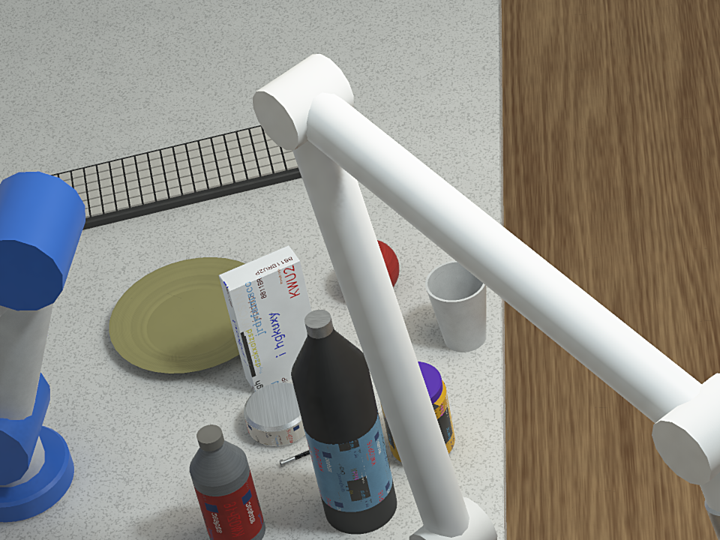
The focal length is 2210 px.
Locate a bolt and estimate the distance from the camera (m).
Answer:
(293, 458), 2.716 m

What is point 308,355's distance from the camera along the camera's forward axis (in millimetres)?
2460

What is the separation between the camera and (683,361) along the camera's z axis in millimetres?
3697

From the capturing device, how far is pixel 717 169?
4050 mm

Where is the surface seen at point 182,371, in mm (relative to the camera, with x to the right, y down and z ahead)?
(-229, 131, 2848)

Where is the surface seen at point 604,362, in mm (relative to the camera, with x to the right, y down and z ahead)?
(212, 81, 1918)

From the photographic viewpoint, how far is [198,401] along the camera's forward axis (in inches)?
111.34

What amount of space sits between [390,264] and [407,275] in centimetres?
6.9

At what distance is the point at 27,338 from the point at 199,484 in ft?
0.857

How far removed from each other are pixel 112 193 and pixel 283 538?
72.5 centimetres

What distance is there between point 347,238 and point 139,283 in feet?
2.807

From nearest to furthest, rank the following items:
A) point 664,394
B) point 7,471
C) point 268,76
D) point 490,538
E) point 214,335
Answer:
point 664,394
point 490,538
point 7,471
point 214,335
point 268,76

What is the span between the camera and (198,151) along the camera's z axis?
10.477 feet

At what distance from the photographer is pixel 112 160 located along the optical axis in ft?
10.540

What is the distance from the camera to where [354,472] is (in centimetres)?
254.7

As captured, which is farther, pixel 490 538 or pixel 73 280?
pixel 73 280

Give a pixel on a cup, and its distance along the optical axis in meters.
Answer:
(458, 306), 2.752 meters

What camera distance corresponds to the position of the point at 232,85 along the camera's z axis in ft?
10.927

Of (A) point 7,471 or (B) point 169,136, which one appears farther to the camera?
(B) point 169,136
